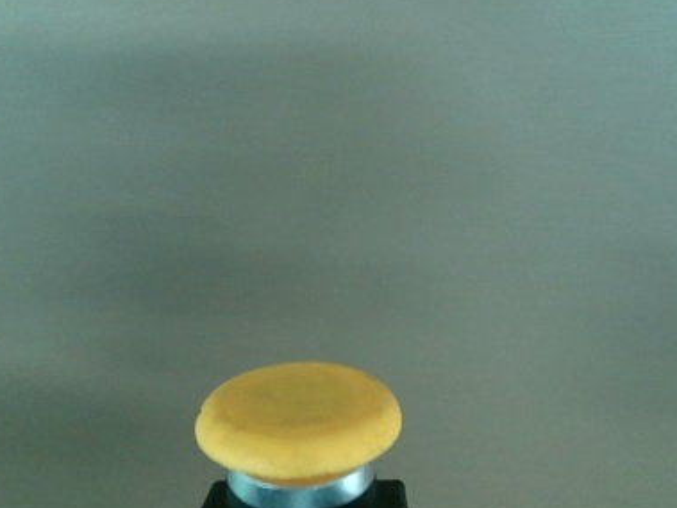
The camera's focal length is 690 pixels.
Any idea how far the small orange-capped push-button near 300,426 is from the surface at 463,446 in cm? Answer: 24.2 centimeters.
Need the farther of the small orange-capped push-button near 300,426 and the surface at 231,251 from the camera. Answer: The surface at 231,251.
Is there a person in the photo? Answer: No, there is no person in view.
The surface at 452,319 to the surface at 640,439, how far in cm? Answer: 11.4 centimeters.
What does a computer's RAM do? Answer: It temporarily holds the data and programs the computer is currently using.
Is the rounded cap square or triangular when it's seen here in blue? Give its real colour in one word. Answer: Yellow
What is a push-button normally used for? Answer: Pressing to trigger something
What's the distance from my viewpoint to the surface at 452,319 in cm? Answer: 33.9 centimeters.
